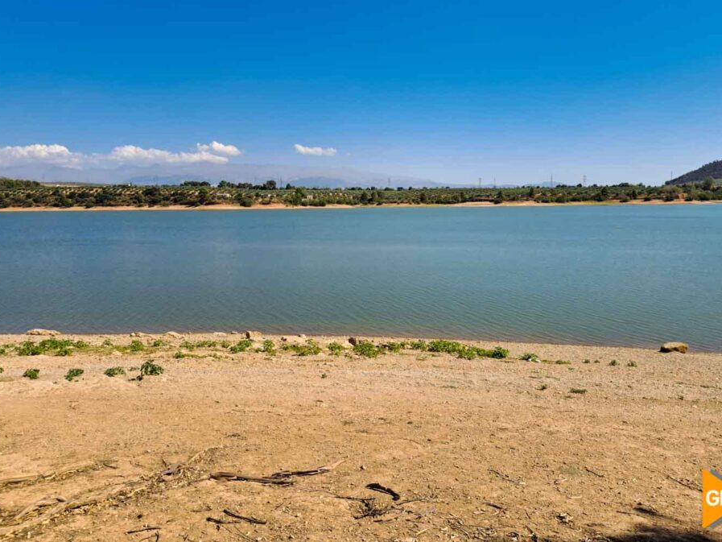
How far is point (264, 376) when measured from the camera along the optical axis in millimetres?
10215

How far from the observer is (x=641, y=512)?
16.8ft

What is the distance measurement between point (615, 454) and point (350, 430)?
11.1 ft

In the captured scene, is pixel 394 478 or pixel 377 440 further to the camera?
pixel 377 440

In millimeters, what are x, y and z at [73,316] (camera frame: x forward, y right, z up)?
(19059, -10279, -1651)

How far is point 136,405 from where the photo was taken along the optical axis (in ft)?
27.0

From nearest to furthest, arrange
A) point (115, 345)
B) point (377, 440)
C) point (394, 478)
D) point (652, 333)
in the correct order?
point (394, 478), point (377, 440), point (115, 345), point (652, 333)

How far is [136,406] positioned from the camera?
8.19 m

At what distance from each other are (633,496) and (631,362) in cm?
728

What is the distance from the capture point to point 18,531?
15.7 feet

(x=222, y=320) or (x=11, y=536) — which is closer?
(x=11, y=536)

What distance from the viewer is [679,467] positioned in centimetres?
617

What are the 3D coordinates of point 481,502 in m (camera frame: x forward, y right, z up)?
(5.33, 1.22, -2.34)

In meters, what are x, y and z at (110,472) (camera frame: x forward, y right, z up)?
(5.94, -2.79, -2.25)

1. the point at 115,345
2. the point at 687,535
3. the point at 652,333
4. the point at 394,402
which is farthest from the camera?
the point at 652,333

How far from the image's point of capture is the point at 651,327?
54.1 feet

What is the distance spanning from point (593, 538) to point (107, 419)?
6.41m

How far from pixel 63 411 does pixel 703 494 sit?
27.5 ft

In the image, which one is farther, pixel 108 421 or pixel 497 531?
pixel 108 421

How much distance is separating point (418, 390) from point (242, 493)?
175 inches

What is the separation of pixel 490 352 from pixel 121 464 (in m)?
8.78

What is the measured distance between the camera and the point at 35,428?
283 inches

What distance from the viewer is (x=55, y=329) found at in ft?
56.7
